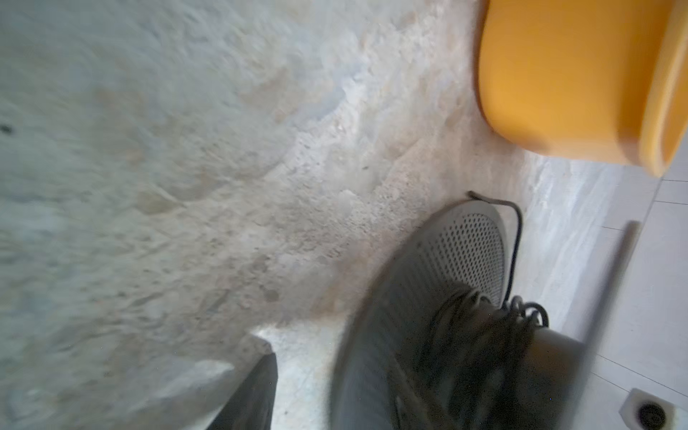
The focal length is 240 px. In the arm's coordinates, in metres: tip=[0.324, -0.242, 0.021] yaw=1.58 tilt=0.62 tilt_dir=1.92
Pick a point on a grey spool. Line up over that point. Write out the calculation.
Grey spool: pixel (452, 254)
Going straight down, the gripper lands at: (310, 344)
Gap right in the image: about 0.094 m
Gap up in the image: about 0.022 m
Image right, in the arm's axes = (cos(yaw), sin(yaw)) = (cos(1.58), sin(1.58)) = (-0.009, 1.000)
Image up, in the arm's axes = (-sin(yaw), cos(yaw)) = (-1.000, -0.009)
Move = gap right * image right + gap up * image up = 0.094 * (-0.009, 1.000) + 0.022 * (-1.000, -0.009) = (-0.023, 0.094) m
Goal = tip + move = (0.324, -0.242) + (-0.023, 0.094) = (0.301, -0.148) m
Distance to move = sqrt((-0.023)^2 + 0.094^2) = 0.097 m
Lined up before the move (within 0.02 m)? 0.097 >= 0.02, so no
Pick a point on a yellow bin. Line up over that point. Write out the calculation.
Yellow bin: pixel (584, 65)
Going straight down, the gripper lands at: (310, 344)
Gap right in the image: about 0.087 m
Gap up in the image: about 0.105 m
Image right, in the arm's axes = (cos(yaw), sin(yaw)) = (cos(1.58), sin(1.58)) = (-0.009, 1.000)
Image up, in the arm's axes = (-sin(yaw), cos(yaw)) = (-1.000, -0.009)
Move = gap right * image right + gap up * image up = 0.087 * (-0.009, 1.000) + 0.105 * (-1.000, -0.009) = (-0.106, 0.086) m
Goal = tip + move = (0.324, -0.242) + (-0.106, 0.086) = (0.218, -0.156) m
Distance to move = sqrt((-0.106)^2 + 0.086^2) = 0.136 m
Lined up before the move (within 0.02 m)? 0.136 >= 0.02, so no
